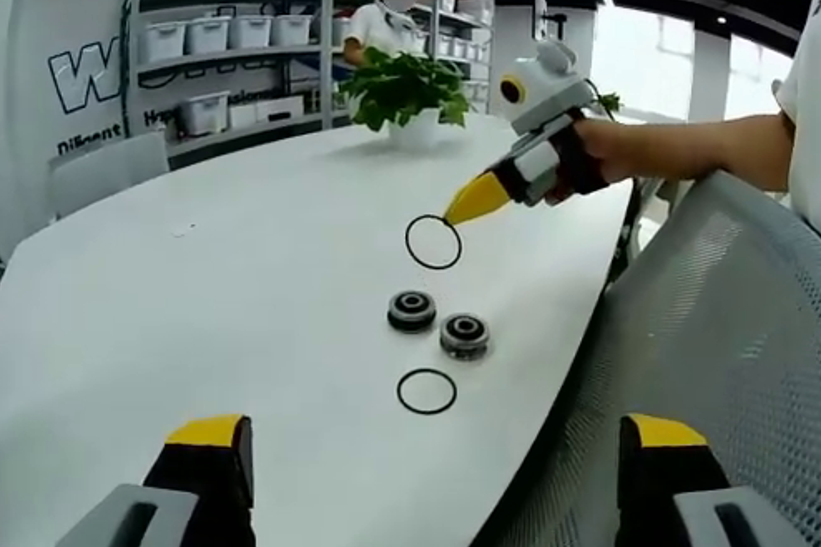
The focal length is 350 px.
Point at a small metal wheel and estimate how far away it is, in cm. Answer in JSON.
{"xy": [462, 336], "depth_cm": 27.9}
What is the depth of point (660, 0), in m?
3.549
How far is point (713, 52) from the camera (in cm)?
355.6
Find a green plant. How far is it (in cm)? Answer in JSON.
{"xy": [399, 87], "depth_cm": 84.4}
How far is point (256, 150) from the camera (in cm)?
101.5
